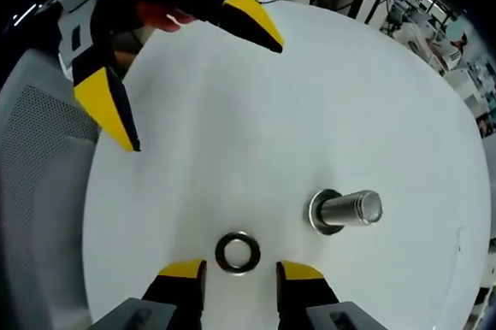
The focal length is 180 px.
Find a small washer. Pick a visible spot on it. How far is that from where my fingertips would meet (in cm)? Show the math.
Where the fingertips would meet: at (239, 266), depth ≈ 12.5 cm
Small washer: at (239, 235), depth ≈ 13.6 cm
Forward = object depth − fingertip depth = 13.6 − 12.5 = 1.1 cm
Right of the fingertips ≈ 0.0 cm
Down from the fingertips ≈ -2.2 cm
Straight-line distance = √(forward² + right² + down²) = √(1.1² + 0.0² + (-2.2)²) = 2.5 cm
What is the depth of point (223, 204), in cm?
14.2
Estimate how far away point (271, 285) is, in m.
0.128
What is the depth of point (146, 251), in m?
0.137
